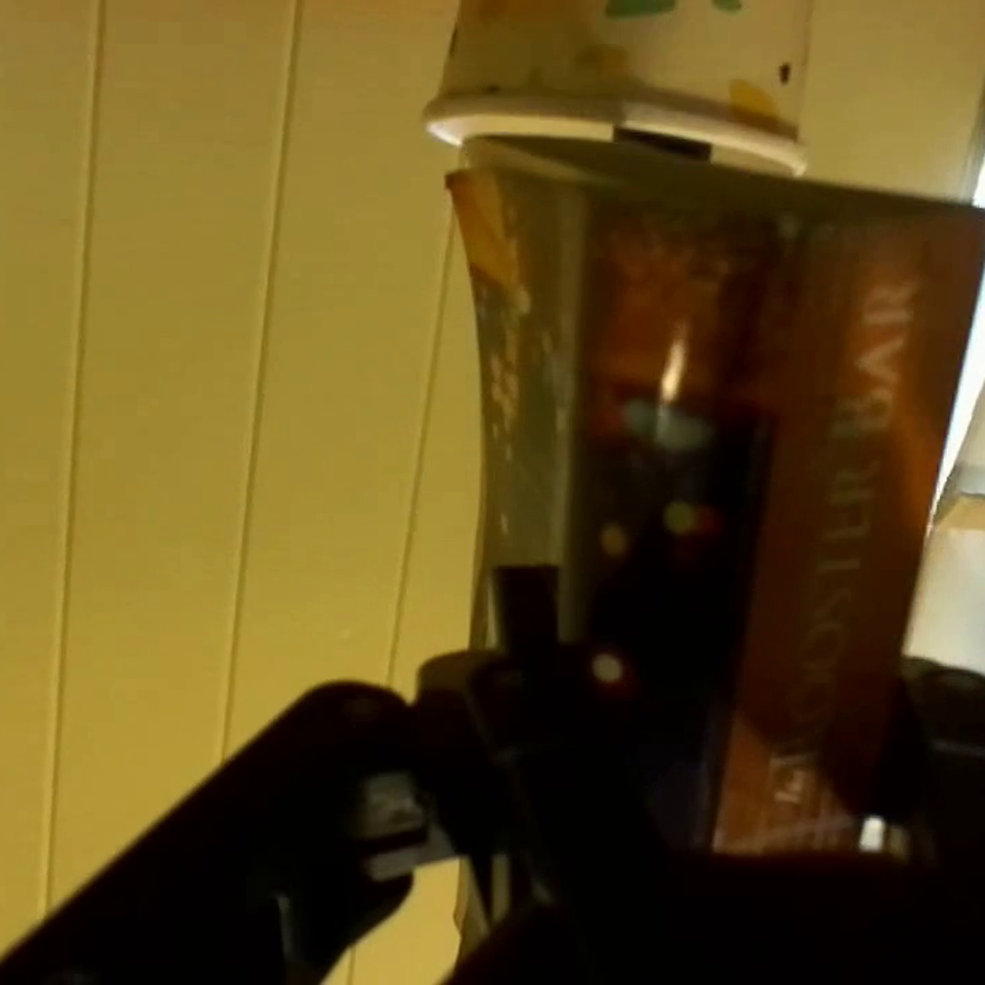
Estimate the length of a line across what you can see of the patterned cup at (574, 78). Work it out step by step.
Actual size ≈ 7.4 cm
Edge pixels: (444, 74), (800, 87)
Apparent size = √((800 - 444)² + (87 - 74)²) = 356 px
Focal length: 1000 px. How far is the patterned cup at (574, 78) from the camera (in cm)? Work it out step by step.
Distance from the camera = focal length × actual size / apparent size = 1000 × 7.4 / 356 = 20.8 cm
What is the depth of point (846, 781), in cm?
12.6
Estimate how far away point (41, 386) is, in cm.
45.7
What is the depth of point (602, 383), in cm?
12.0
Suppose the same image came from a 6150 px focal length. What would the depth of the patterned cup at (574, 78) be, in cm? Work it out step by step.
Distance from the camera = focal length × actual size / apparent size = 6150 × 7.4 / 356 = 127.8 cm
